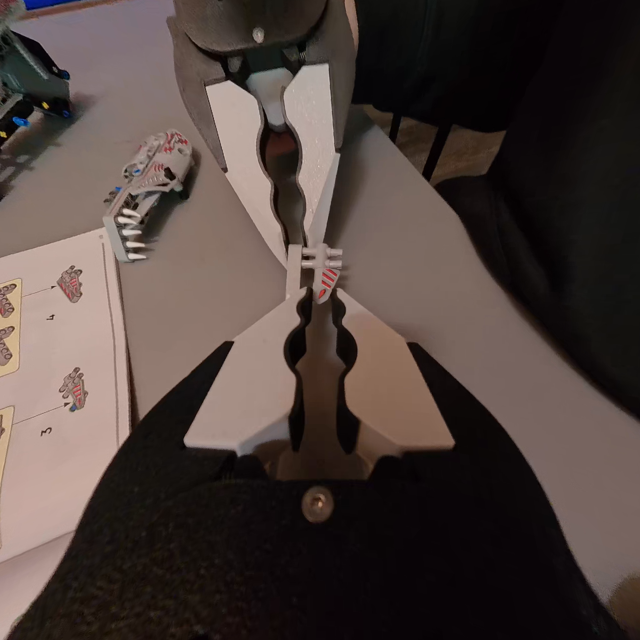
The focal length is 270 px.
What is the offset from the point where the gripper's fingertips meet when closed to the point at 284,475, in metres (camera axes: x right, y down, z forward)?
(-0.018, 0.095, -0.014)

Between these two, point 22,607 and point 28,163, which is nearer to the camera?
point 22,607

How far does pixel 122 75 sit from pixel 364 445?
17.18 inches

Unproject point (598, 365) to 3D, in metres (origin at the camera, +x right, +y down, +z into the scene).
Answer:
(0.145, 0.024, 0.140)

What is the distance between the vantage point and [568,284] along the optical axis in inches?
5.43

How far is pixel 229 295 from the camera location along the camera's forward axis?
18.2cm

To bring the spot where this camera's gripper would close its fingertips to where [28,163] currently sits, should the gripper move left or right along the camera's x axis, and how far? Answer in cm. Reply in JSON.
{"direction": "left", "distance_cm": 25.7}

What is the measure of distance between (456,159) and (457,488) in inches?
63.91

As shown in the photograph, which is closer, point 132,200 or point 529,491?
point 529,491

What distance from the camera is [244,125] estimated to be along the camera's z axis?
0.14 meters

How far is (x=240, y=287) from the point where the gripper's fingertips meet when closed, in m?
0.06

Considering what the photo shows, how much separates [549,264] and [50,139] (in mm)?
413

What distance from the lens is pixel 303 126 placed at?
14.3 cm

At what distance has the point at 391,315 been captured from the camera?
175 millimetres

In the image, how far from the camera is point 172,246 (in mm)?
199

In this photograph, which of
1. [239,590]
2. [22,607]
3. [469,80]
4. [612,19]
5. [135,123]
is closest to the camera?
[239,590]

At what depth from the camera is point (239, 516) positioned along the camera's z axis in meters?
0.05

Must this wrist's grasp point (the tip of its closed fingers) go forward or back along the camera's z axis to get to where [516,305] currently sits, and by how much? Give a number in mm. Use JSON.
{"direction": "forward", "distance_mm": 23}

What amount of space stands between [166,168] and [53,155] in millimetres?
138

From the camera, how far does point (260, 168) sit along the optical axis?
0.15 m

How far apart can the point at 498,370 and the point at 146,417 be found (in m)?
0.17

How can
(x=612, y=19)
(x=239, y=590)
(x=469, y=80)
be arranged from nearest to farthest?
(x=239, y=590) < (x=612, y=19) < (x=469, y=80)

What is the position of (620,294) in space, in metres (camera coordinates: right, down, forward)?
(0.143, -0.012, 0.128)

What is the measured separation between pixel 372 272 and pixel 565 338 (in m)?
0.12

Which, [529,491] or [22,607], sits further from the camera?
[22,607]

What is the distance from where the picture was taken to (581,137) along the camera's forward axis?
0.445 ft

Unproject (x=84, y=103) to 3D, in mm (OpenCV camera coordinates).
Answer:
(-238, -219, 272)
